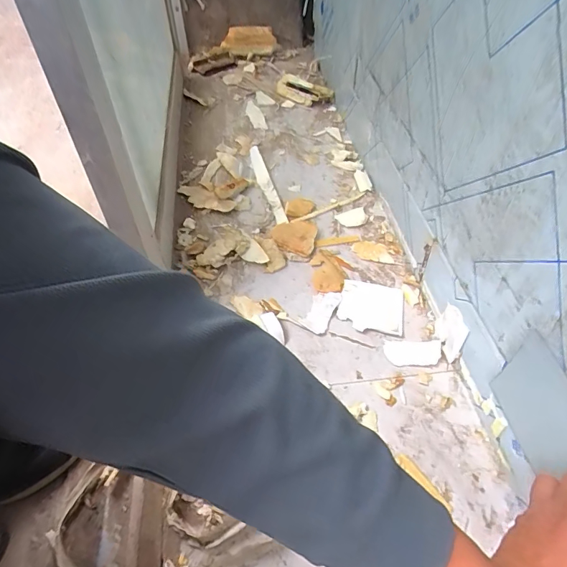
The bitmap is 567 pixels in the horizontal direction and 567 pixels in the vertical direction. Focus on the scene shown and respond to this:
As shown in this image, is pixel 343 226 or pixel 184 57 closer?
pixel 343 226

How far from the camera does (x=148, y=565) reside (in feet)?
1.365

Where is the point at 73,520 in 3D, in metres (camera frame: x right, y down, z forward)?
(-0.241, 0.272, 0.476)

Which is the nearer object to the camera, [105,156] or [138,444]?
[138,444]

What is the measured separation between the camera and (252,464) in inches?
8.49

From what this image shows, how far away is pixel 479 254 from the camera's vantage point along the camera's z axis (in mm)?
491

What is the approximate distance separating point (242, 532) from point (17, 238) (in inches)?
15.59

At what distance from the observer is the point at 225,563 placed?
0.420 metres

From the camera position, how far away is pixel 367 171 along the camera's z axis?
0.916m

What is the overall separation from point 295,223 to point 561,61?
1.598 ft

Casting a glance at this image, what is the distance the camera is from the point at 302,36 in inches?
61.63

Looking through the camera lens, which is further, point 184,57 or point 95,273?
point 184,57

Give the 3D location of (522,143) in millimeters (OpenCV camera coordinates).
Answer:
(225, -131, 389)

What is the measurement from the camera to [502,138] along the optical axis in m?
0.413

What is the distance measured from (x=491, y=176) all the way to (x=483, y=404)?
0.268 m

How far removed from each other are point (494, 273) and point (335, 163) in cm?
56.4

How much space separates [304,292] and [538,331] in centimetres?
34.5

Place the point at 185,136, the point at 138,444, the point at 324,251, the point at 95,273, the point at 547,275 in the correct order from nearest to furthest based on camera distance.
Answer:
the point at 95,273, the point at 138,444, the point at 547,275, the point at 324,251, the point at 185,136

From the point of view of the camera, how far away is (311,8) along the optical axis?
4.929 feet

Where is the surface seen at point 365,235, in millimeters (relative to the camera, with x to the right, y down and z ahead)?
(153, -90, 772)

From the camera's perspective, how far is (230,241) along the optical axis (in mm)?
742

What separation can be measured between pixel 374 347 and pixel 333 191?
0.395 m

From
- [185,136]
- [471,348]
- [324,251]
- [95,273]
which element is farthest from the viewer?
[185,136]
